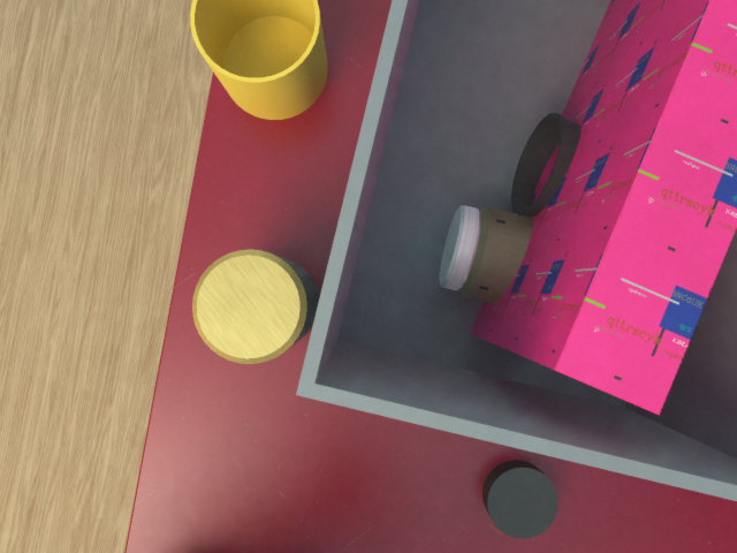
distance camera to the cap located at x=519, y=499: 44.1 cm
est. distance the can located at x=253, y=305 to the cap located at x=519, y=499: 26.6 cm
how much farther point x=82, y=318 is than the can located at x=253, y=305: 83.4 cm
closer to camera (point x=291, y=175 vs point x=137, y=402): point x=291, y=175
